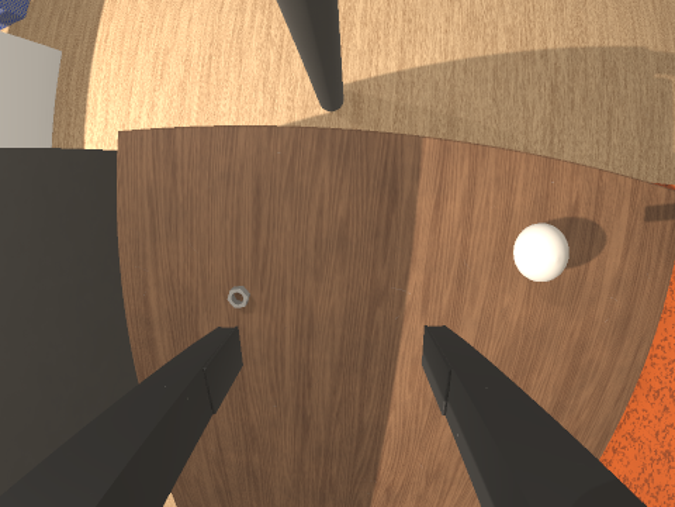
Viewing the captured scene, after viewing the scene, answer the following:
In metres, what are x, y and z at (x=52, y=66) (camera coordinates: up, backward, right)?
(0.877, -1.092, -1.352)

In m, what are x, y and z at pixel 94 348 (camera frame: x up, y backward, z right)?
(-0.241, -0.718, -0.619)

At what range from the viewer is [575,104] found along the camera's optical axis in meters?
1.134

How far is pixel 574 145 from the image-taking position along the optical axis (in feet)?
3.853

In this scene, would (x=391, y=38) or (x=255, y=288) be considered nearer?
(x=255, y=288)

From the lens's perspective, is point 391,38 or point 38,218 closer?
point 38,218

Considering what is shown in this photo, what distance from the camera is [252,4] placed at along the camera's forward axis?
109.5cm

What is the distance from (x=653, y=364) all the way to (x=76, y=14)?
2303 mm

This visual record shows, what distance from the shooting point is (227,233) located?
13.02 inches

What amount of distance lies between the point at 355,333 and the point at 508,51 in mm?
1331

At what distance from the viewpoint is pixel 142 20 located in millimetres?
1103

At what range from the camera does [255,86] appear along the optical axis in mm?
1174

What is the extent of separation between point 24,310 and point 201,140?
556 mm

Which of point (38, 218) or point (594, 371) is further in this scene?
point (38, 218)

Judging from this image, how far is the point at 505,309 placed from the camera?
34.0 cm

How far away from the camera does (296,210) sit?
324 millimetres

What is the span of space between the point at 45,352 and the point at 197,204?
58.5cm
